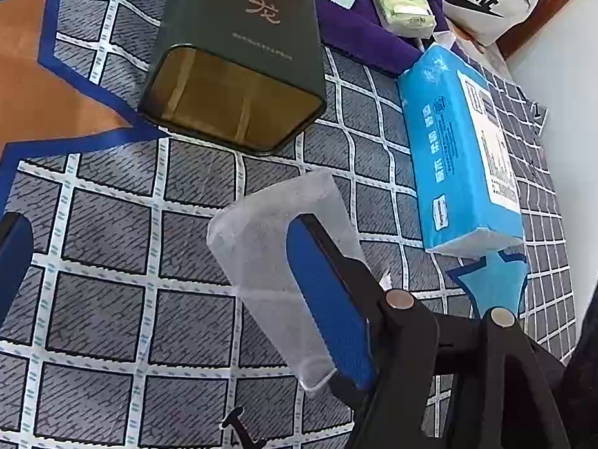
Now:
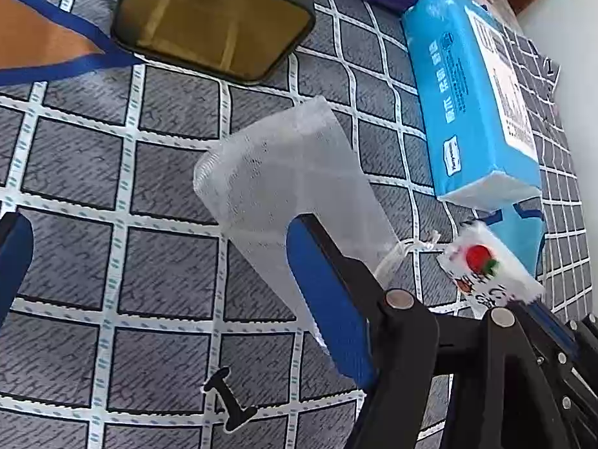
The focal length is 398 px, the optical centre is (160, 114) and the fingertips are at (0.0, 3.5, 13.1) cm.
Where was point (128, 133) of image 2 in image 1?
[155, 203]
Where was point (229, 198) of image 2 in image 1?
[243, 258]
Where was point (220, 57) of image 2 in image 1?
[235, 130]
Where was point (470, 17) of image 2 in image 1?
[462, 82]
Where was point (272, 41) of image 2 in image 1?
[285, 120]
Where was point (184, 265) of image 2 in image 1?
[206, 321]
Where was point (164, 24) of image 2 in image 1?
[185, 98]
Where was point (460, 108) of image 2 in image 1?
[449, 169]
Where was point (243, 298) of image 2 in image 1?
[255, 347]
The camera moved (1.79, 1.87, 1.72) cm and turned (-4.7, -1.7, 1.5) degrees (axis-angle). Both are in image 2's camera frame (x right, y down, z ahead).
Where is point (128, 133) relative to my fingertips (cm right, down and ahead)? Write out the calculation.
In image 1: (155, 203)
Lens distortion: small
With the camera's turn undone = (155, 203) rotated by (4.7, 1.7, -1.5) degrees = (169, 169)
Parallax in x = 169 - 128 = 41 px
Pixels from centre = 169 - 160 = 9 px
Depth = (focal length * move right - pixels from centre * move ahead) / parallax = (398 * 1.79 - 9 * 1.72) / 41 = (712.42 - 15.48) / 41 = 696.94 / 41 = 17.0 cm
Right of the camera = (x - centre x) * depth / focal length = (128 - 160) * 17.0 / 398 = -1.4 cm
Down from the camera = (y - centre y) * depth / focal length = (133 - 114) * 17.0 / 398 = 0.8 cm
Offset = (right, down, depth) - fingertips = (-1.4, 0.8, 17.0) - (0.0, 3.5, 13.1) = (-1.4, -2.7, 3.9) cm
Between the fingers? no
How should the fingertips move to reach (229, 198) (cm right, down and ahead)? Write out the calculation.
In image 1: (243, 258)
Lens distortion: too large to triangulate
Estimated depth: about 16.7 cm
Right of the camera = (x - centre x) * depth / focal length = (229 - 160) * 16.7 / 398 = 2.9 cm
Down from the camera = (y - centre y) * depth / focal length = (198 - 114) * 16.7 / 398 = 3.5 cm
Offset = (right, down, depth) - fingertips = (2.9, 3.5, 16.7) - (0.0, 3.5, 13.1) = (2.9, 0.0, 3.6) cm
Between the fingers? no
